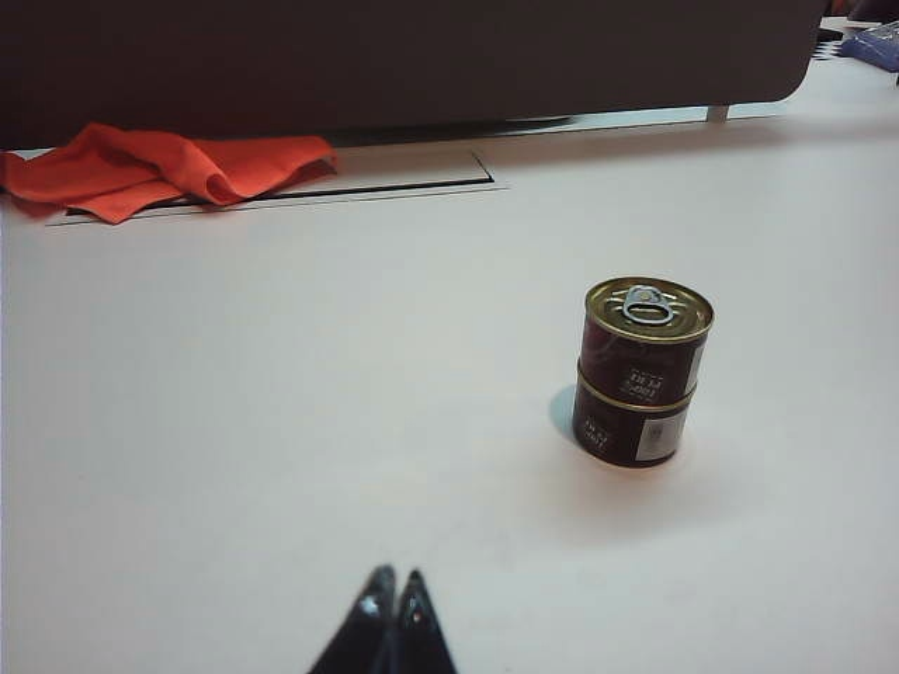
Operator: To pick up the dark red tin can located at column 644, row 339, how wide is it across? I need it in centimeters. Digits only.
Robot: 4.8
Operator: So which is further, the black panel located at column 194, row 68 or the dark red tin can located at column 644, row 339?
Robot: black panel
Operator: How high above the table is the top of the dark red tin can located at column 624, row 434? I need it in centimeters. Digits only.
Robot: 3.3
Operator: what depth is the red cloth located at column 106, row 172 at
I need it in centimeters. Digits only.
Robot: 59.0
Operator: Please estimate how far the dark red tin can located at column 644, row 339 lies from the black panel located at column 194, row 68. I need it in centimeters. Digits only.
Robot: 54.0
